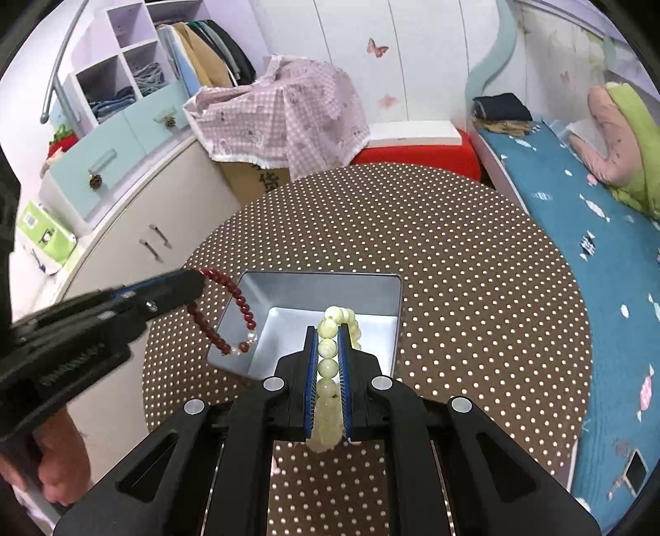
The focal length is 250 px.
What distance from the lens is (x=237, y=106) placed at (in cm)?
76.8

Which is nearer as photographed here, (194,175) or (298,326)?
(298,326)

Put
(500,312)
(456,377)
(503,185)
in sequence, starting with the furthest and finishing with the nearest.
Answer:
(503,185), (500,312), (456,377)

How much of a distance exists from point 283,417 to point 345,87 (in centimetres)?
144.9

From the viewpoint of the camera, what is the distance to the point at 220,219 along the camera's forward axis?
1098 millimetres

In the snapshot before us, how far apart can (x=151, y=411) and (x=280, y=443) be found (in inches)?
7.15

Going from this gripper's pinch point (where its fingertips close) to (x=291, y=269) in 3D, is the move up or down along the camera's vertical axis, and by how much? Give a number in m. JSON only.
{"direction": "up", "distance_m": 0.043}

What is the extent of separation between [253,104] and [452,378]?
97.5 centimetres

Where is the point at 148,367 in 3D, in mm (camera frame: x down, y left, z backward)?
(127, 243, -271)

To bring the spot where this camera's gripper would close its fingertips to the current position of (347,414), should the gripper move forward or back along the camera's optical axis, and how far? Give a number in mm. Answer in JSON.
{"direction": "back", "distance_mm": 59}

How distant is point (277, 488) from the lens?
15.9cm

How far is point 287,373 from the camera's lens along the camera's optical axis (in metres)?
0.089

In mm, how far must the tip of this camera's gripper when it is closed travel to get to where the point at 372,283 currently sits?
83

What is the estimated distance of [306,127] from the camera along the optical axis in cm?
83.0

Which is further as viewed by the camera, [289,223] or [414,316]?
[289,223]

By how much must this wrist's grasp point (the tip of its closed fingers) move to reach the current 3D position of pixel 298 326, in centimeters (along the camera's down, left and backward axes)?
(1.7, 2.9, -12.8)

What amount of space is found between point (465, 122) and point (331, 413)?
1737 millimetres

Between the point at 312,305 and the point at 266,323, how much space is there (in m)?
0.058

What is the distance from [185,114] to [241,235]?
891mm

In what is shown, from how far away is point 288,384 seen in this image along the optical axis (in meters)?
0.082

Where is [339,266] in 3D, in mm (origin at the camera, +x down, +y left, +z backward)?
(-9, -16, -297)

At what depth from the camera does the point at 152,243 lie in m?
0.754

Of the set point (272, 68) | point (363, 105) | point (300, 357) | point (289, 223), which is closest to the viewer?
point (300, 357)

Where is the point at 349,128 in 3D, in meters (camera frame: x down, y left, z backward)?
(-0.750, -0.122, -1.152)

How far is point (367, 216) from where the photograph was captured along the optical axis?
1.116 feet

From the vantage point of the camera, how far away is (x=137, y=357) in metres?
0.647

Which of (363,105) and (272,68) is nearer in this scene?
(272,68)
